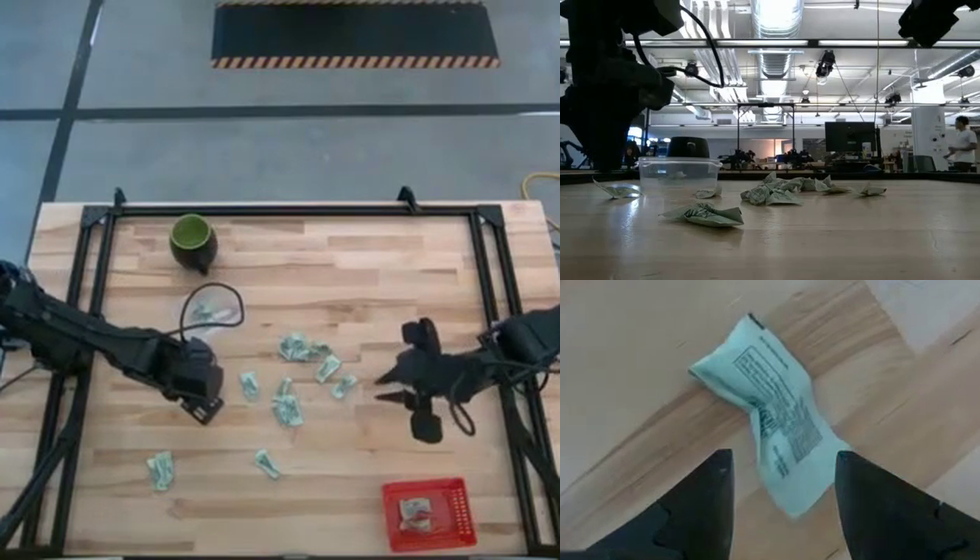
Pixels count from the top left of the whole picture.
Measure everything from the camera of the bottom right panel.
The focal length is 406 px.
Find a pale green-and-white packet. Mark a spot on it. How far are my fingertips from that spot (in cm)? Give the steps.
Where the fingertips would meet: pixel (787, 468), depth ≈ 11.0 cm
Pale green-and-white packet: pixel (774, 415), depth ≈ 12.7 cm
Forward = object depth - fingertip depth = 12.7 - 11.0 = 1.7 cm
Right of the fingertips ≈ -0.2 cm
Down from the fingertips ≈ -1.3 cm
Total distance = sqrt(forward^2 + right^2 + down^2) = sqrt(1.7^2 + (-0.2)^2 + (-1.3)^2) = 2.1 cm
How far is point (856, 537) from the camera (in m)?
0.090
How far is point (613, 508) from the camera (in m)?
0.133
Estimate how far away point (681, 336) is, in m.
0.123
